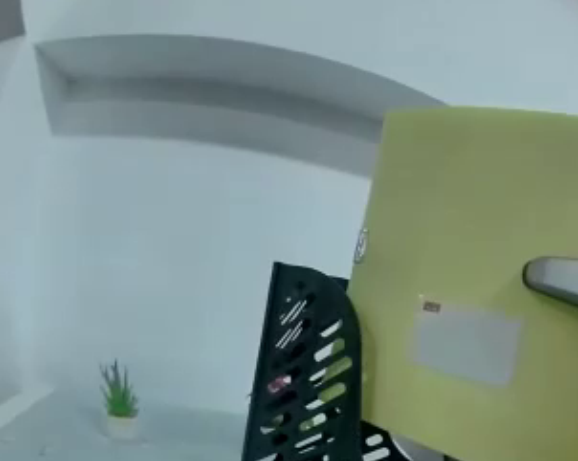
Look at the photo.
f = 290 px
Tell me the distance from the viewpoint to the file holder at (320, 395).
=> Roughly 230 mm.
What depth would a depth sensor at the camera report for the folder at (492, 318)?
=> The folder at (492, 318) sits about 193 mm away.
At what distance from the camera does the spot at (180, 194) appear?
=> The spot at (180, 194) sits about 622 mm away.
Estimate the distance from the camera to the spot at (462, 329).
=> Somewhere near 204 mm.
